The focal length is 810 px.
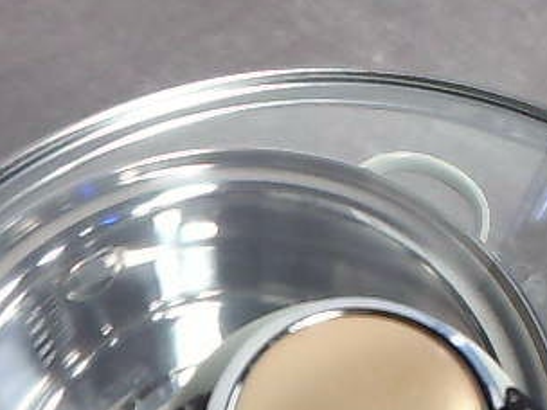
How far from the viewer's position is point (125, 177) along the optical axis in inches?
7.51

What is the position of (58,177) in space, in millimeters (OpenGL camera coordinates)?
(-47, 6, -187)

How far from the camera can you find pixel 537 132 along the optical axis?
188 millimetres

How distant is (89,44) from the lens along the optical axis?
59.5 cm

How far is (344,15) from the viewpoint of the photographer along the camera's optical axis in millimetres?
624

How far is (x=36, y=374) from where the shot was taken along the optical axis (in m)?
0.184

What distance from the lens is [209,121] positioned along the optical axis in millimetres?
197

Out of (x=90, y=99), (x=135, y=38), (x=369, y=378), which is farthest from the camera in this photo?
(x=135, y=38)

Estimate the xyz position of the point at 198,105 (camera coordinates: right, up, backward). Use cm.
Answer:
(-1.7, 2.3, -19.5)

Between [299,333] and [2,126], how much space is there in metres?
0.468

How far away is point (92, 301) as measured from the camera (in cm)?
18.9

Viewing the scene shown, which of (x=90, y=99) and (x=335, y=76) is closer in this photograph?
(x=335, y=76)

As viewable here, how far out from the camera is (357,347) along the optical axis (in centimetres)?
11.4

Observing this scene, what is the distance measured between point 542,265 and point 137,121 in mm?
356

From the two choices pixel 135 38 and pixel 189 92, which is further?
pixel 135 38

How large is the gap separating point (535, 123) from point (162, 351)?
103mm

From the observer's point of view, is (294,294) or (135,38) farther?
(135,38)

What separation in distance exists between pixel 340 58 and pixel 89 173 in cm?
42.8

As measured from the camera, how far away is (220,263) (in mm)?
197

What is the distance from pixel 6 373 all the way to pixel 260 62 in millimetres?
435

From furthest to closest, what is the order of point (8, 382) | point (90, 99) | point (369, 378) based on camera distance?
point (90, 99) → point (8, 382) → point (369, 378)

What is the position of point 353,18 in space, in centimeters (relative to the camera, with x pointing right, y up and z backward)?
(6.1, 14.0, -62.1)

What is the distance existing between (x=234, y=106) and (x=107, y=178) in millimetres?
34
